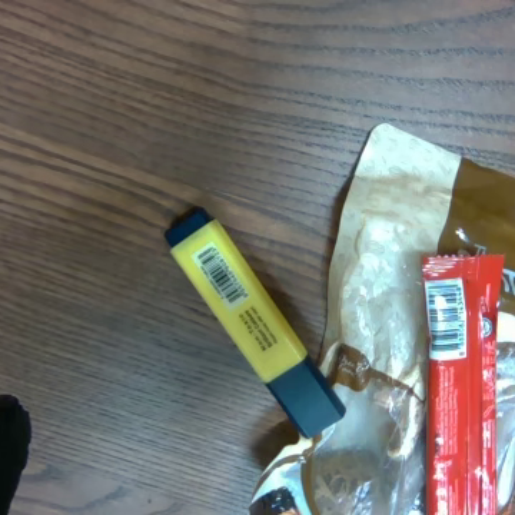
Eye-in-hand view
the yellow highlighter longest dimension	11.6 cm
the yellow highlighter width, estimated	2.4 cm
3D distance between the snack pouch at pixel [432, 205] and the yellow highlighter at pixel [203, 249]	10.2 cm
